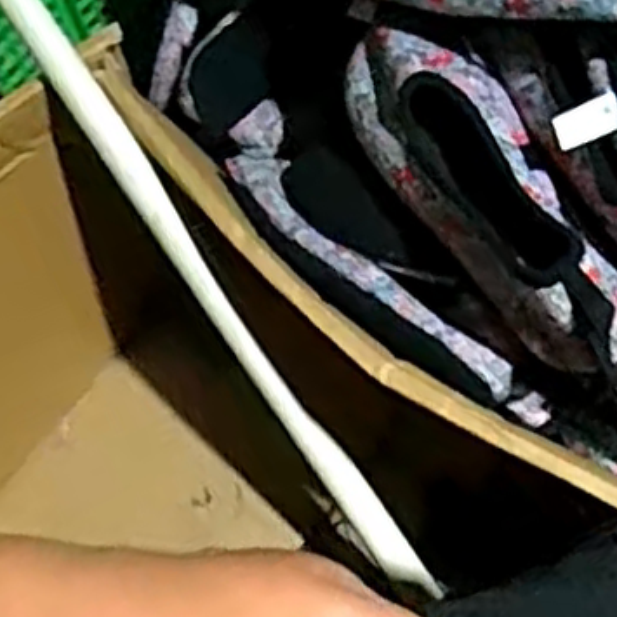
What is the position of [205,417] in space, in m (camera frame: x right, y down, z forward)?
(-0.086, 0.091, 0.944)

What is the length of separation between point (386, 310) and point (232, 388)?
13.28 inches

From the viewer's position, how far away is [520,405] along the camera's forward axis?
670 millimetres

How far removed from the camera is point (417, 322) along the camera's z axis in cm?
61.7

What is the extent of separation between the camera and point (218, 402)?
3.085 ft

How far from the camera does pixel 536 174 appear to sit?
0.599 m

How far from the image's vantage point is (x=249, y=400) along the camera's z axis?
942mm

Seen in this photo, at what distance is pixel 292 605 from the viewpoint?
0.338 m

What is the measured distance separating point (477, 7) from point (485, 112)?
0.060 m

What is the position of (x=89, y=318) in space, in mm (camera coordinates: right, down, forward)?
(-172, 7, 882)

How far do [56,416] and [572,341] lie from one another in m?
0.486

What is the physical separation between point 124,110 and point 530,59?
268 mm

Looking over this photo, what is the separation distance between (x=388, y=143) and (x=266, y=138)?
18.1 centimetres

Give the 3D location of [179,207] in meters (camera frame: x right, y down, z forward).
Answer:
(-0.086, -0.069, 0.741)

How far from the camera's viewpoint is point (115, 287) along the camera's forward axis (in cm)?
87.7

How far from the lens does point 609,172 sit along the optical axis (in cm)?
56.4

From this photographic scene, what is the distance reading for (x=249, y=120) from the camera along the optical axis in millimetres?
807
